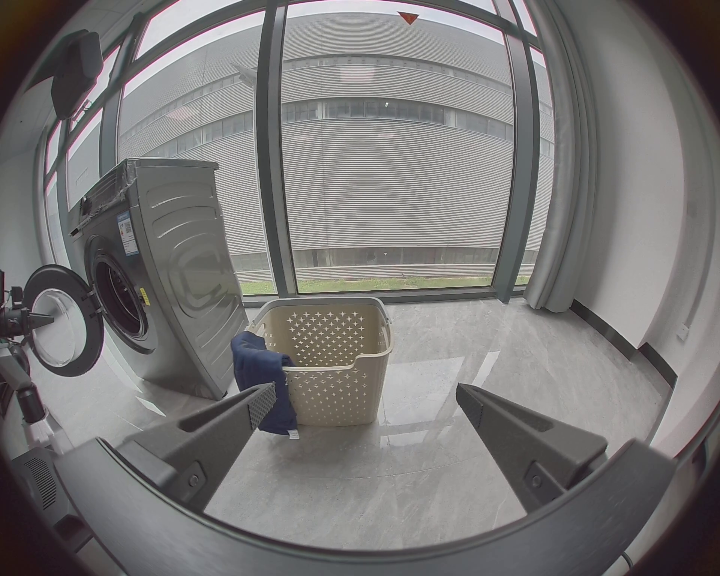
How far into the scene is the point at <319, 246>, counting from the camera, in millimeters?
1127 mm
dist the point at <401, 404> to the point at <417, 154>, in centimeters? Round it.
119 cm
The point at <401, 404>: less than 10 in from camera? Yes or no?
no
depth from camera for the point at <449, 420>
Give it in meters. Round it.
0.55 m
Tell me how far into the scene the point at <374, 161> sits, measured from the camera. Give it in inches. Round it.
36 in
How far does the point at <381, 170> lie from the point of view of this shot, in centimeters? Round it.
95 cm
